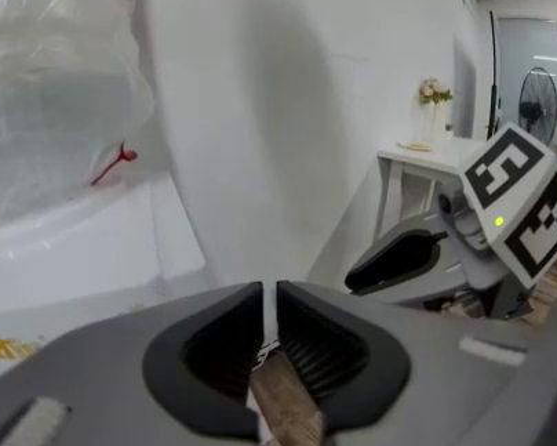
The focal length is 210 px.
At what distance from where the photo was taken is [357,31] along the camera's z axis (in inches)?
16.46

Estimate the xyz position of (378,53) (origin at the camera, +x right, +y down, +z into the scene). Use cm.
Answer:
(33.9, -53.5, 49.7)

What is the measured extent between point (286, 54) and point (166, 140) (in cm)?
30.8

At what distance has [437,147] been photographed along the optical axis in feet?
2.44

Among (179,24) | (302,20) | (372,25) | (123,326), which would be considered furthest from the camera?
(372,25)

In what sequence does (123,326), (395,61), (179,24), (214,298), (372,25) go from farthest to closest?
(395,61) → (372,25) → (179,24) → (214,298) → (123,326)

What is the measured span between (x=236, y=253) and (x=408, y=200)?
992 millimetres

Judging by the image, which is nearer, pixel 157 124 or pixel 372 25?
pixel 157 124

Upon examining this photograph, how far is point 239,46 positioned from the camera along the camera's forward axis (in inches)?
11.53

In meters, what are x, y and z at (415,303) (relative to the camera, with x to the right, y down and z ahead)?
(0.098, 0.061, 0.136)

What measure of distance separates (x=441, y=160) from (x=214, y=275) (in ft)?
2.46

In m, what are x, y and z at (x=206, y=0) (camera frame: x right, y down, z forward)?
(-0.125, -0.379, 0.219)

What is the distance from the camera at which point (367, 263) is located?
20.0 cm

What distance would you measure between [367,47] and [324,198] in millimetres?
489

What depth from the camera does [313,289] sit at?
0.10m

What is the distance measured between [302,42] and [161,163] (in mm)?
402

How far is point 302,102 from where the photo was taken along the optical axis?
42.4 centimetres

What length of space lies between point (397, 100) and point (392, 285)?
0.81 m

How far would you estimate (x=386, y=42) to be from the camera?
49.9cm

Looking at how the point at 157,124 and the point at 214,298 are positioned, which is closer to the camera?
the point at 214,298

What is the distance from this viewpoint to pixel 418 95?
740 mm

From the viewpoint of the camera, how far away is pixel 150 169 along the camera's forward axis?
0.30 meters
